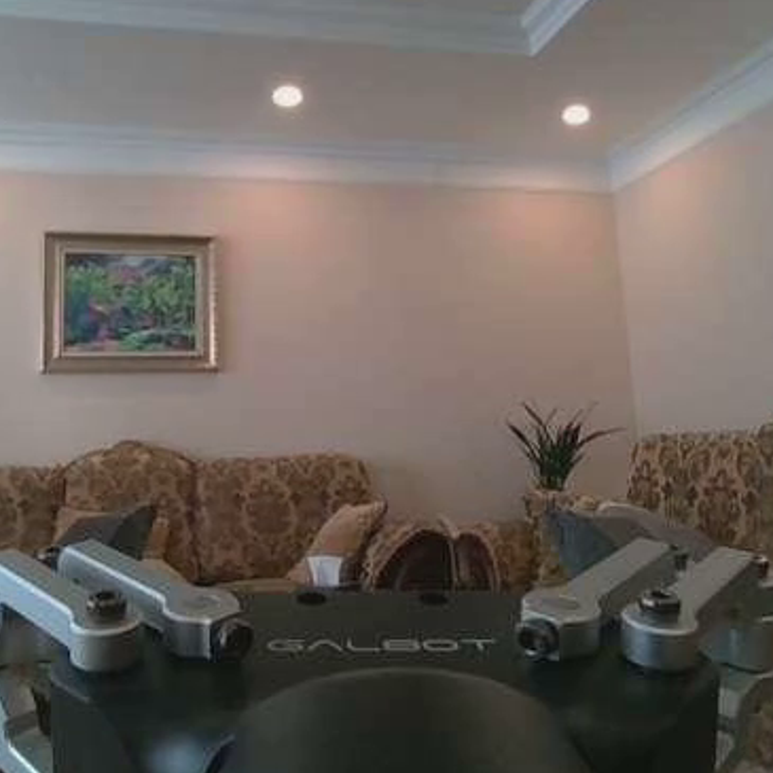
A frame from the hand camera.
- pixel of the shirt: not visible
- the potted plant distance from viewpoint: 3.86 m
- the framed painting breadth: 0.78 m
